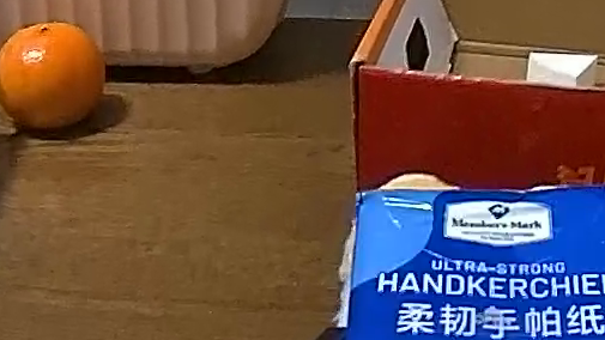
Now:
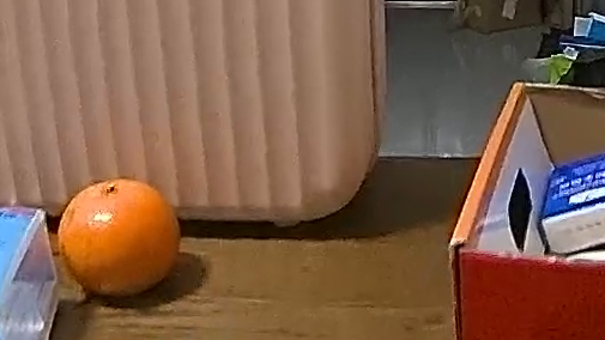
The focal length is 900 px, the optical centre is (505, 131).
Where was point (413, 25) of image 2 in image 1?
out of view
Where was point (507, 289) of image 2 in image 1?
[399, 99]
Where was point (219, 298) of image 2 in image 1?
[139, 130]
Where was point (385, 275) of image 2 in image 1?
[291, 112]
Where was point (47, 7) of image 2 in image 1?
out of view
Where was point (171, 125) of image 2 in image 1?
out of view
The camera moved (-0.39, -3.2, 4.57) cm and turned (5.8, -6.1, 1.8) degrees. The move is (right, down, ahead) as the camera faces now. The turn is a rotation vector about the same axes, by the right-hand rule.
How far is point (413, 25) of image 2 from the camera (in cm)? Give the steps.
Match in image 1: out of view, so can't triangulate
Depth by eye ≈ 440.5 cm
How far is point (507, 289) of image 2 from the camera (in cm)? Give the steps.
Match in image 1: (399, 99)
Lens distortion: small
Corrected for the turn = (399, 99) rotated by (-5.8, 6.1, -1.8) degrees = (496, 192)
Parallax in y = 192 − 289 = -97 px
Pixels from centre = 192 − 131 = 61 px
Depth = (focal length × move down − pixels from centre × move ahead) / parallax = (900 × (-3.2) − 61 × 4.57) / (-97) = (-2880 − 278.77) / (-97) = -3158.77 / (-97) = 32.6 cm
